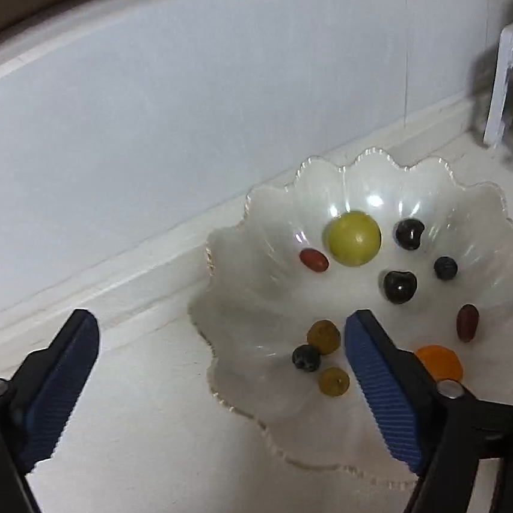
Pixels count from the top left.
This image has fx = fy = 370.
Query: Width of the yellow-green fruit located at (x=353, y=239) please. (in centimetres) Number only.
Result: 4.8
Query: How far do you reckon the white scalloped bowl located at (x=260, y=302) is from the yellow-green fruit located at (x=353, y=239), in centimetres? Number only.
Result: 9.4
Query: Tell me how far into the scene the yellow-green fruit located at (x=353, y=239) sits, measured from the camera. (in centimetres) Number only.
Result: 29.6
